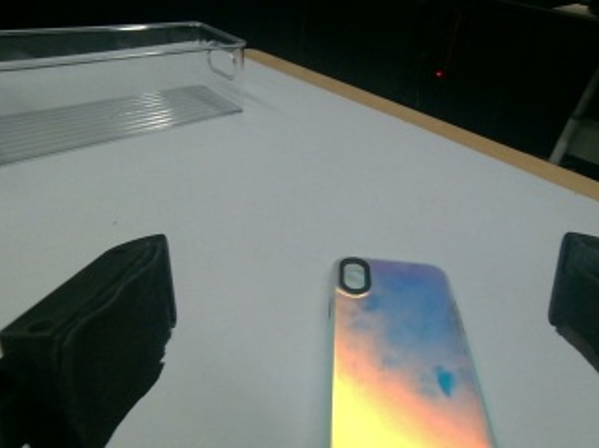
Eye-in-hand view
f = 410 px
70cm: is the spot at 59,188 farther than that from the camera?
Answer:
no
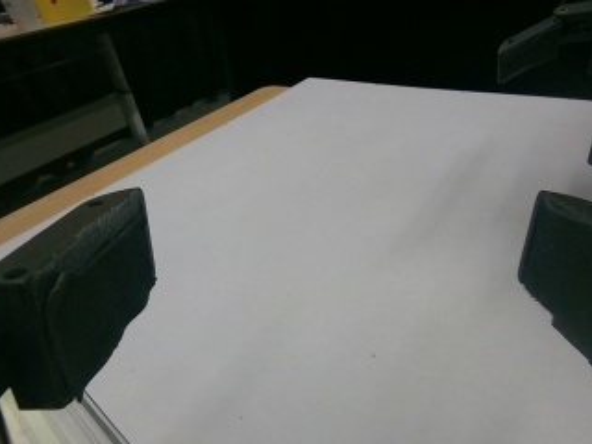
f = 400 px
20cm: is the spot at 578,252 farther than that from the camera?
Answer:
no
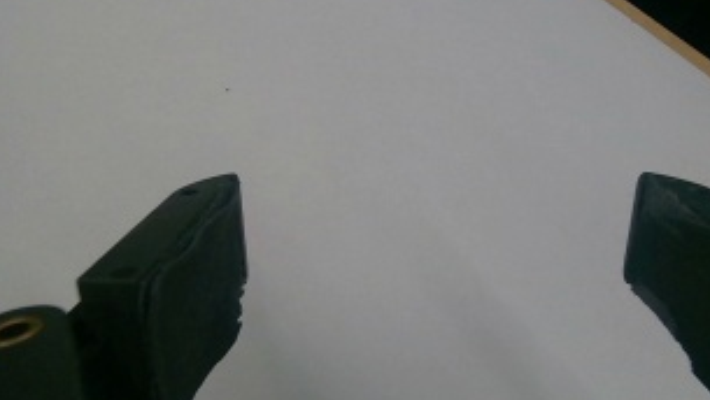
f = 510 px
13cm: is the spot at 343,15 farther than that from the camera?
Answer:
yes
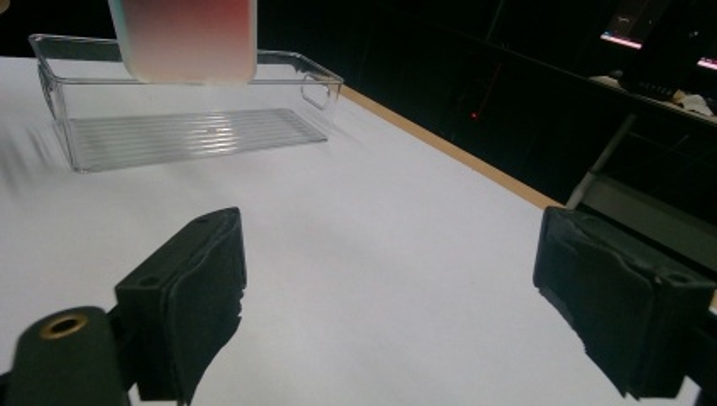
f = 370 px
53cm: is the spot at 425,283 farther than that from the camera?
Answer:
no
